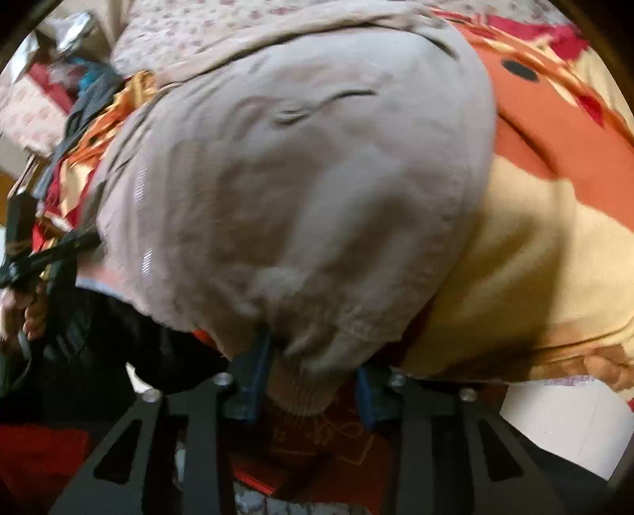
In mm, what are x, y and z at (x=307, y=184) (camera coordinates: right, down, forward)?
(0, -35, 95)

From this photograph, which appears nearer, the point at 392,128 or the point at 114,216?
the point at 392,128

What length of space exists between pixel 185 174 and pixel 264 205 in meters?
0.062

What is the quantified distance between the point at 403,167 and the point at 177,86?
0.383 meters

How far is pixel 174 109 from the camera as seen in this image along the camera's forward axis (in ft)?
0.506

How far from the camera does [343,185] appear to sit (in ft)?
0.282

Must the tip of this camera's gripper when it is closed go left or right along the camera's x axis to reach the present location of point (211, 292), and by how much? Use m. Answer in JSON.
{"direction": "left", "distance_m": 0.052}

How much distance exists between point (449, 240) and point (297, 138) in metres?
0.074

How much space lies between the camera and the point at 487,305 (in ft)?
0.246

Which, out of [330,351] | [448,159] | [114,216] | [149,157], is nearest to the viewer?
[448,159]

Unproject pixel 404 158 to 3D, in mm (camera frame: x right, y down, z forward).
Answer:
(35, -40, 76)

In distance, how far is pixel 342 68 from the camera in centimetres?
10.3

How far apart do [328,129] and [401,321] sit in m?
0.084

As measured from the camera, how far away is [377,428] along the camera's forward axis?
67 mm

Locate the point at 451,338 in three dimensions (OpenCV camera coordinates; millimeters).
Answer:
(63, 30, 90)

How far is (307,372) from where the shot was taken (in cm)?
10.8

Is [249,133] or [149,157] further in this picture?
[149,157]

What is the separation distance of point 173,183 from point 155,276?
0.065 metres

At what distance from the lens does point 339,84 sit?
0.315 ft

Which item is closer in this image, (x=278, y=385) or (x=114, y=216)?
(x=278, y=385)

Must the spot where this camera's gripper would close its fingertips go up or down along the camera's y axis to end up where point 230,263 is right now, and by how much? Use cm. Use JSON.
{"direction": "up", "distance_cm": 4.0}

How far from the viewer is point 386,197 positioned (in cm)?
7.9

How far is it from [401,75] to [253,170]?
0.090 metres

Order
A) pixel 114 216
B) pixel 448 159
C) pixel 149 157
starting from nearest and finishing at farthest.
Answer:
pixel 448 159 < pixel 149 157 < pixel 114 216

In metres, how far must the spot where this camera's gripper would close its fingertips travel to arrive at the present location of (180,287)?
0.083

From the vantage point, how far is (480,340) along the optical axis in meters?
0.083

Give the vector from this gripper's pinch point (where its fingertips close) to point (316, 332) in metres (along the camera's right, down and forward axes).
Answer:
(0.003, -0.011, -0.031)
